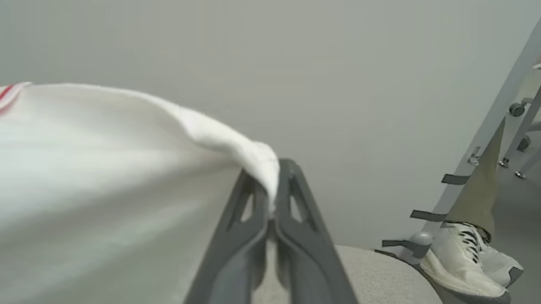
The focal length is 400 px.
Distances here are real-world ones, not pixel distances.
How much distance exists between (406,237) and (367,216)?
0.325ft

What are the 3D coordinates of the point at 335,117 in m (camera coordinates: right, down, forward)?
(0.103, -0.056, 0.638)

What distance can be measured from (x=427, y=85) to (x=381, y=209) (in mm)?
258

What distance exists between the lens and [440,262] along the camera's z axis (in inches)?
33.47

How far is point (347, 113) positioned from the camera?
633 millimetres

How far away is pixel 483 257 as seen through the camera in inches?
34.68

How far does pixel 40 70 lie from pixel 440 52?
605 millimetres

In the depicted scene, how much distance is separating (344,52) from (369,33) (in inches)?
1.71

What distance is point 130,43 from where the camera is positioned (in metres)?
0.578

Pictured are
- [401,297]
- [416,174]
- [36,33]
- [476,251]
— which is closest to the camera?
[401,297]

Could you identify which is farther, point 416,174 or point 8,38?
point 416,174

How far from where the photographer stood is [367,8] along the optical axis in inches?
20.98

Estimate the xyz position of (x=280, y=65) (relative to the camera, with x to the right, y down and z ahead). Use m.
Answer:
(0.015, -0.128, 0.590)

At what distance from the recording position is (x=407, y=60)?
577 mm

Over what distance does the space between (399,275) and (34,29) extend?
624 millimetres

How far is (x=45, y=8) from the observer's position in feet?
1.810

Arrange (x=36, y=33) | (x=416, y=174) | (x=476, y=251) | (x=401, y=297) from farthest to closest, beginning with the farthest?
(x=476, y=251) → (x=416, y=174) → (x=36, y=33) → (x=401, y=297)

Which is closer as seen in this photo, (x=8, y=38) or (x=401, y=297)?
(x=401, y=297)

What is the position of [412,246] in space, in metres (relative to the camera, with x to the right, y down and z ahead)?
(0.276, 0.184, 0.801)

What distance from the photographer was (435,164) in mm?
686

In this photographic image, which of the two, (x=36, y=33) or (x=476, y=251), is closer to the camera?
(x=36, y=33)

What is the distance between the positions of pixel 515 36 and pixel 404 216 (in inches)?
14.27

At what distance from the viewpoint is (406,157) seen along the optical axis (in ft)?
2.232
